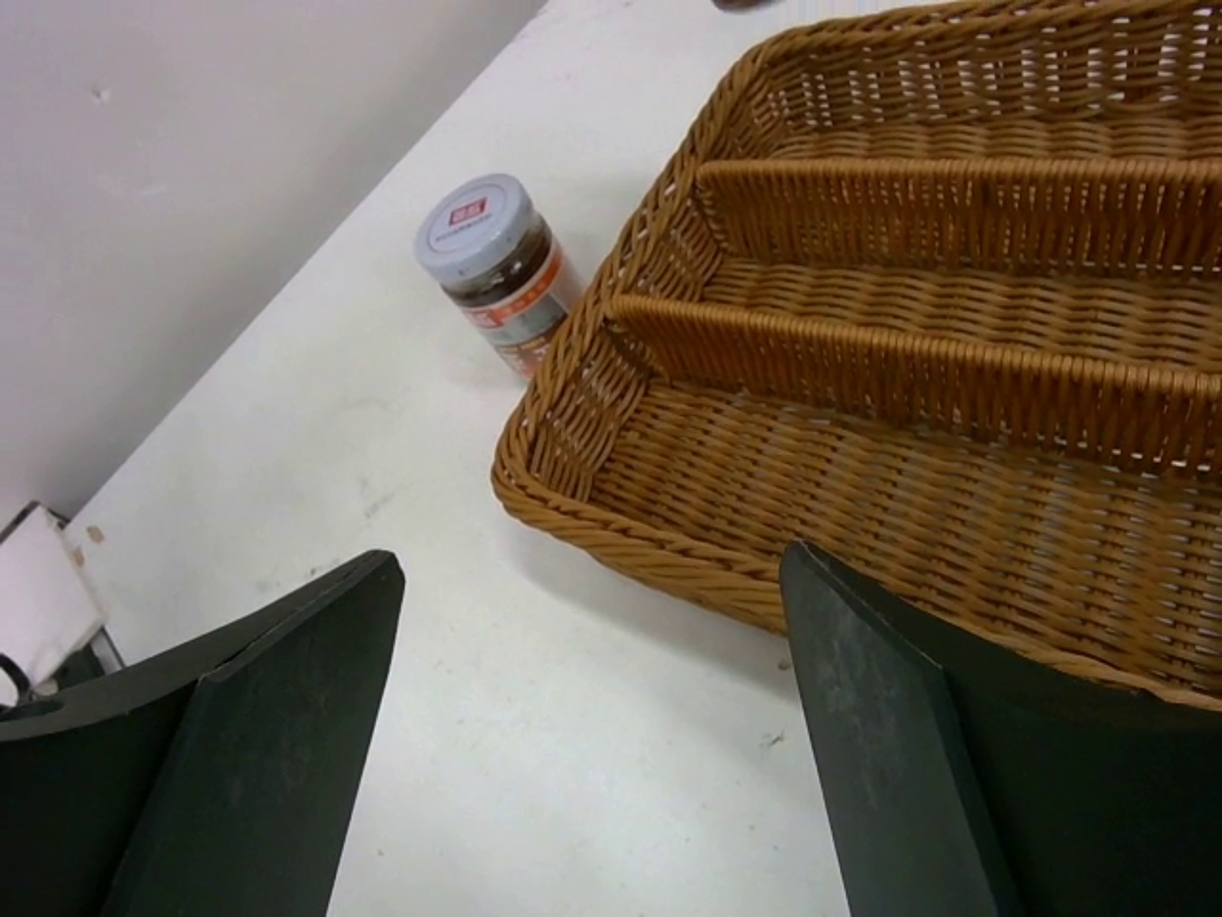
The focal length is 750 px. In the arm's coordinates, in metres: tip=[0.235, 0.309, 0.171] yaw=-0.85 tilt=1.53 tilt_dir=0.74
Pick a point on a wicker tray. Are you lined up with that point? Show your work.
Wicker tray: at (863, 344)
Going straight down, the gripper lands at: (789, 762)
Offset right in the image ≈ 0.062 m
Offset up in the image ≈ 0.119 m
Image right, in the arm's axes = (cos(yaw), sin(yaw)) = (cos(-0.85), sin(-0.85)) = (0.660, -0.751)
Image up, in the arm's axes = (-sin(yaw), cos(yaw)) = (0.751, 0.660)
Move = offset right × image right + offset up × image up = 0.062 × (0.660, -0.751) + 0.119 × (0.751, 0.660) = (0.130, 0.032) m
New position = tip + move = (0.235, 0.309) + (0.130, 0.032) = (0.365, 0.341) m
Length of the move = √(0.130² + 0.032²) = 0.134 m
Lined up (within 0.02 m)? 0.134 ≥ 0.02, so no
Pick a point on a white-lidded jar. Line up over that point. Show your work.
White-lidded jar: at (485, 243)
Going straight down, the gripper lands at: (789, 762)
Offset right in the image ≈ -0.081 m
Offset up in the image ≈ 0.214 m
Image right, in the arm's axes = (cos(yaw), sin(yaw)) = (cos(-0.85), sin(-0.85)) = (0.660, -0.751)
Image up, in the arm's axes = (-sin(yaw), cos(yaw)) = (0.751, 0.660)
Move = offset right × image right + offset up × image up = -0.081 × (0.660, -0.751) + 0.214 × (0.751, 0.660) = (0.107, 0.202) m
New position = tip + move = (0.235, 0.309) + (0.107, 0.202) = (0.342, 0.511) m
Length of the move = √(0.107² + 0.202²) = 0.229 m
Lined up before moving (within 0.02 m)? 0.229 ≥ 0.02, so no
